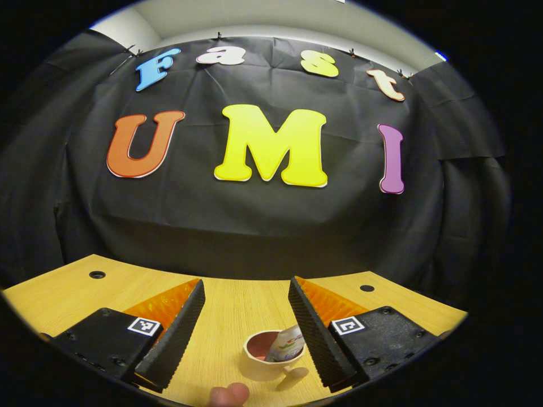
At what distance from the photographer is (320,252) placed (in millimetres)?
508

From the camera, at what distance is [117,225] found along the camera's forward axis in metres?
0.394

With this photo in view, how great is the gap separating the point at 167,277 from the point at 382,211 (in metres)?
0.725

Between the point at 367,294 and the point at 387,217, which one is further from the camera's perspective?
the point at 387,217

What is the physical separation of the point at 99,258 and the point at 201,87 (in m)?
0.758

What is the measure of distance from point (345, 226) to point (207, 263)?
42.3cm

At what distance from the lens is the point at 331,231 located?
511mm

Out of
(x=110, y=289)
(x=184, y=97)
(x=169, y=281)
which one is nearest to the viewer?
(x=110, y=289)

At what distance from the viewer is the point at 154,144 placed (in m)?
0.447

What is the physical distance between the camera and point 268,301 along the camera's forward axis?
36.6 cm

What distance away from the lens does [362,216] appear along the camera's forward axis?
1.768ft

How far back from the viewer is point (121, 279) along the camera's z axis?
0.983ft

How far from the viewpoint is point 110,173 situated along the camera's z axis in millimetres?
399

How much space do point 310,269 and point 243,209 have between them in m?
0.286

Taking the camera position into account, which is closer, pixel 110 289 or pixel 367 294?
pixel 110 289

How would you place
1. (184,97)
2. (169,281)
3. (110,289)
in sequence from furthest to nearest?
(184,97) → (169,281) → (110,289)

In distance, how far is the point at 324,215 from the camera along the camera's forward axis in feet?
1.659

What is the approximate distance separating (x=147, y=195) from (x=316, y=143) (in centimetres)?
53.3

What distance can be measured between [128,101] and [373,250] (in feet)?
3.746

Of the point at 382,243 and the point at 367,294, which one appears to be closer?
the point at 367,294

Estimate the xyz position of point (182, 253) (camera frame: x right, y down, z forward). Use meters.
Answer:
(-0.238, 0.155, 0.432)

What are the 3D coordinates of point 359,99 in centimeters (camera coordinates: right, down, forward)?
(38.8, -49.3, 57.8)

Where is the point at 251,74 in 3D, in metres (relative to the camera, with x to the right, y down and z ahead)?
(-0.055, -0.563, 0.525)
